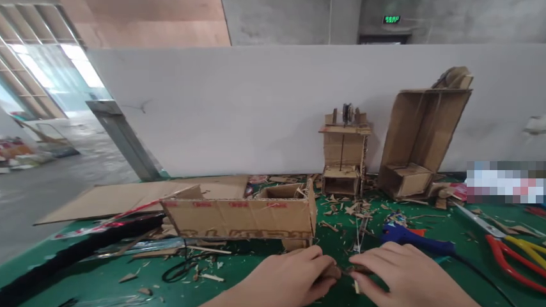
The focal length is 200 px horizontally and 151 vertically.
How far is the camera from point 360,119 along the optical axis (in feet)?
1.395

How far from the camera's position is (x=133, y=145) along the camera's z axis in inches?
24.35

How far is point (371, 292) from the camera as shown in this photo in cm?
17.5

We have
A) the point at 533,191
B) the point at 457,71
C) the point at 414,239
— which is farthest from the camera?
the point at 533,191

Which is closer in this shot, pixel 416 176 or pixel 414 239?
pixel 414 239

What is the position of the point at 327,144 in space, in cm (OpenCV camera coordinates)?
(13.3, -2.9, 48.5)

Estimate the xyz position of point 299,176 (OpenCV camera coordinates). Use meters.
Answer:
(0.081, 0.094, 0.611)

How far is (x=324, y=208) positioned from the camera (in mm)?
425

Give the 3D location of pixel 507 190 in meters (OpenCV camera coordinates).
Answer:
(0.569, 0.109, 0.383)

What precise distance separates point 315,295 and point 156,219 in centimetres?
34.0

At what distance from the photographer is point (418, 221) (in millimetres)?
339

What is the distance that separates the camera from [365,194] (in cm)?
46.9

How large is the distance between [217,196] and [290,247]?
274mm

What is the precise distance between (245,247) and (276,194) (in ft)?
0.444

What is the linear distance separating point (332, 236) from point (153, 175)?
58.2 cm

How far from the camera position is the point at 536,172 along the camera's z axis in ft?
1.175

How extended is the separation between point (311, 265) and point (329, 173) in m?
0.287

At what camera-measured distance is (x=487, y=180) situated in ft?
1.349

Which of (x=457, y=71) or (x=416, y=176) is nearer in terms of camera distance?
(x=457, y=71)

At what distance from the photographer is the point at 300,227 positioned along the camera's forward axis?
10.66 inches

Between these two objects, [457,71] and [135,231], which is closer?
[457,71]

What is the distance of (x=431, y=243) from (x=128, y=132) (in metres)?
0.736

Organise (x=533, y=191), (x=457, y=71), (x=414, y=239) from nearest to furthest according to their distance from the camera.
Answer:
(x=414, y=239) < (x=457, y=71) < (x=533, y=191)
